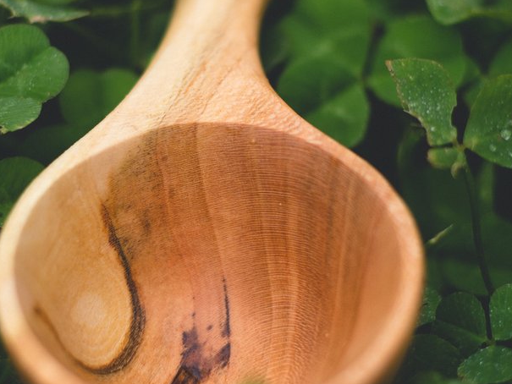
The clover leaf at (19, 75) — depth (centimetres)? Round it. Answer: Maybe 16 cm.
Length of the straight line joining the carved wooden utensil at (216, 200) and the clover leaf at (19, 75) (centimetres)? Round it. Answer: That's roughly 3 cm.
